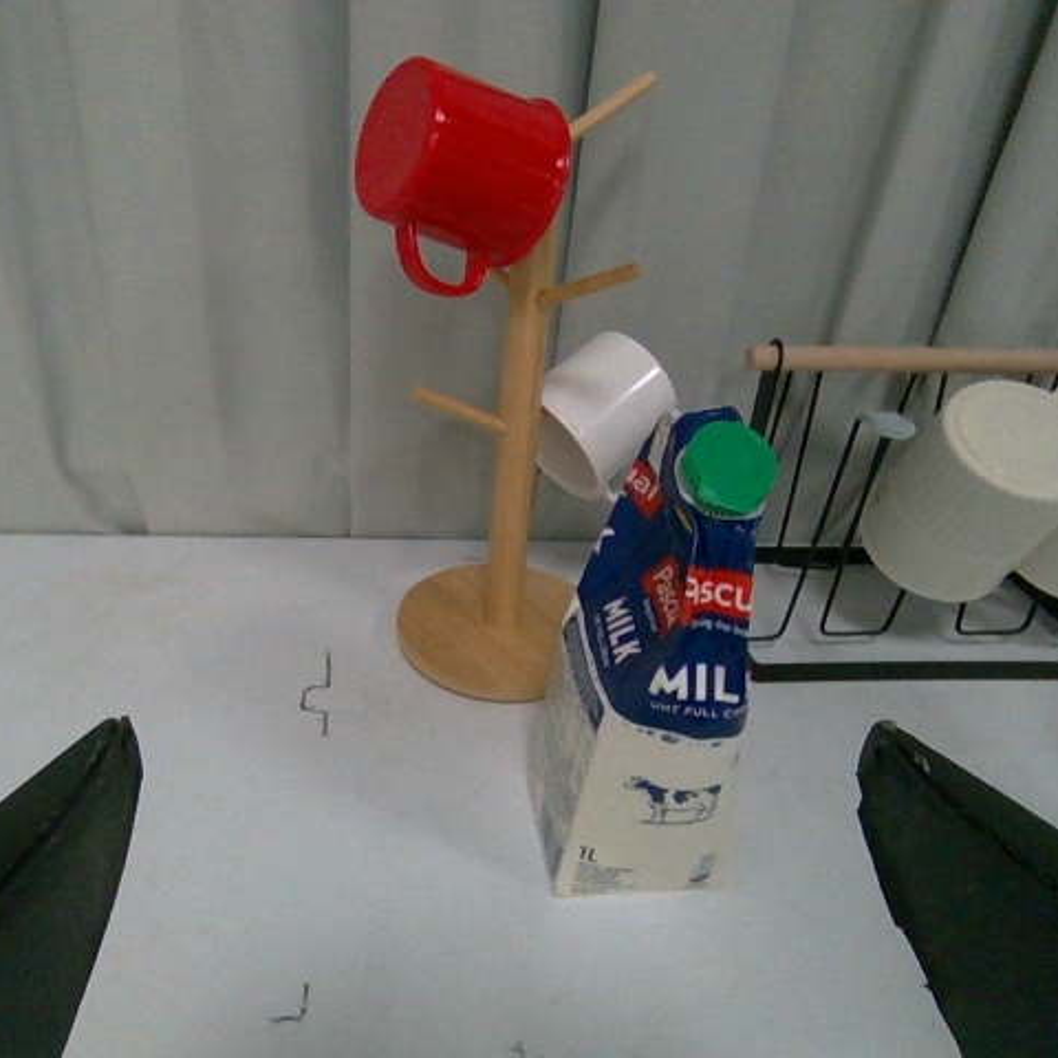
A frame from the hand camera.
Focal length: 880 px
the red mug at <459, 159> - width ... 9 cm.
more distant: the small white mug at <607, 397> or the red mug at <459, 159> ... The small white mug.
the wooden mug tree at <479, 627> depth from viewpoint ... 52 cm.
